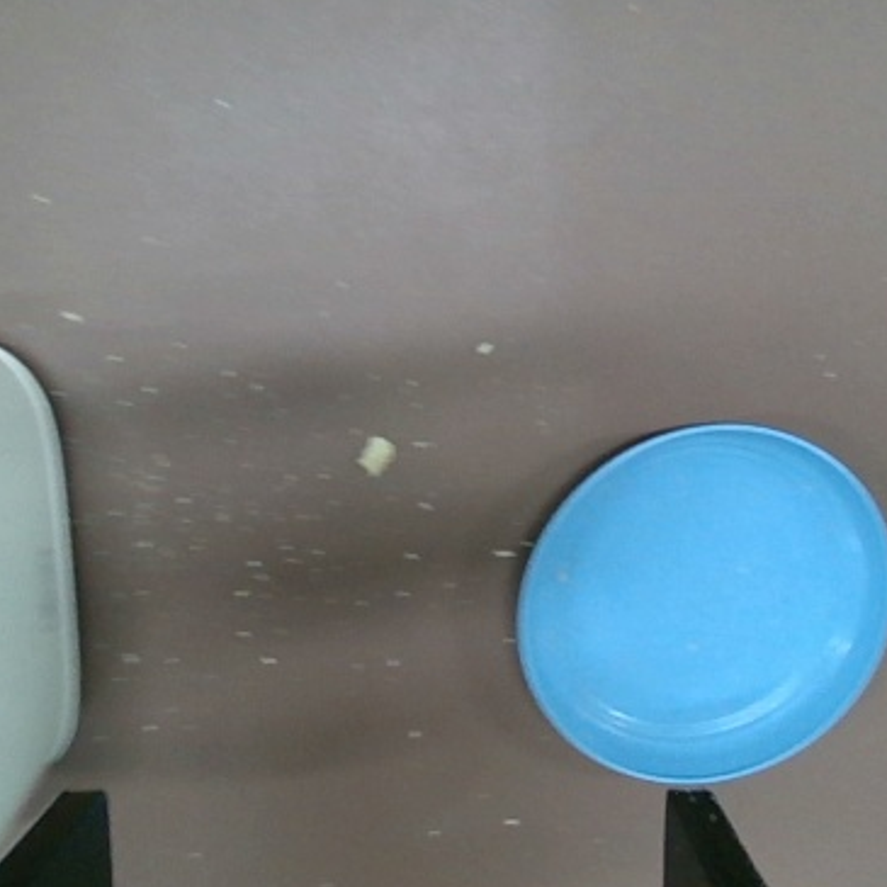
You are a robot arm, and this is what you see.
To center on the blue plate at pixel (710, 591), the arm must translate right.
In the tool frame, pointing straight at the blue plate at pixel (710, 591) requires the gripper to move down.
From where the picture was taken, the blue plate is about 49.9 centimetres away.
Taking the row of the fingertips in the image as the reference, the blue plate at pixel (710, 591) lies above it.
